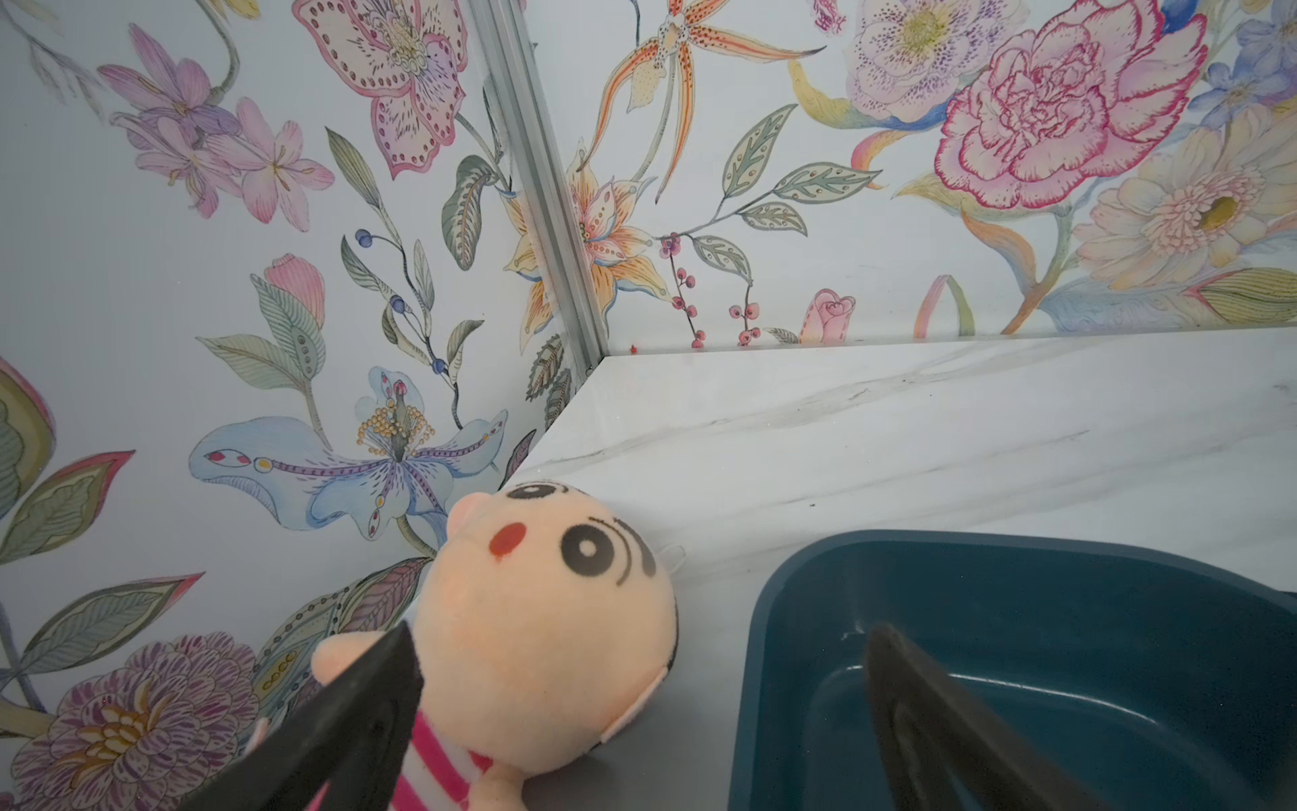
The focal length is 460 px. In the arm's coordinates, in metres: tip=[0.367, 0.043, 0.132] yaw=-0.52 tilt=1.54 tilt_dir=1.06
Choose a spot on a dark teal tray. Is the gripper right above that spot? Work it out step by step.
Dark teal tray: at (1128, 651)
Spot straight below the gripper: below the image
Error right in the image ≈ 0.158 m
Error up in the image ≈ 0.040 m
Image right, in the arm's axes = (cos(yaw), sin(yaw)) = (cos(-0.52), sin(-0.52)) = (0.868, -0.497)
Image up, in the arm's axes = (-sin(yaw), cos(yaw)) = (0.497, 0.868)
Move = error right × image right + error up × image up = 0.158 × (0.868, -0.497) + 0.040 × (0.497, 0.868) = (0.157, -0.044) m
New position = tip + move = (0.367, 0.043) + (0.157, -0.044) = (0.524, -0.001) m
Distance to move = √(0.157² + (-0.044)²) = 0.163 m
Lined up (within 0.02 m)? 0.163 ≥ 0.02, so no
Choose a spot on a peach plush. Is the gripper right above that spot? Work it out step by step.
Peach plush: at (547, 626)
Spot straight below the gripper: below the image
Error right in the image ≈ -0.042 m
Error up in the image ≈ 0.047 m
Image right, in the arm's axes = (cos(yaw), sin(yaw)) = (cos(-0.52), sin(-0.52)) = (0.868, -0.497)
Image up, in the arm's axes = (-sin(yaw), cos(yaw)) = (0.497, 0.868)
Move = error right × image right + error up × image up = -0.042 × (0.868, -0.497) + 0.047 × (0.497, 0.868) = (-0.013, 0.062) m
New position = tip + move = (0.367, 0.043) + (-0.013, 0.062) = (0.354, 0.105) m
Distance to move = √((-0.013)² + 0.062²) = 0.063 m
Lined up (within 0.02 m)? 0.063 ≥ 0.02, so no
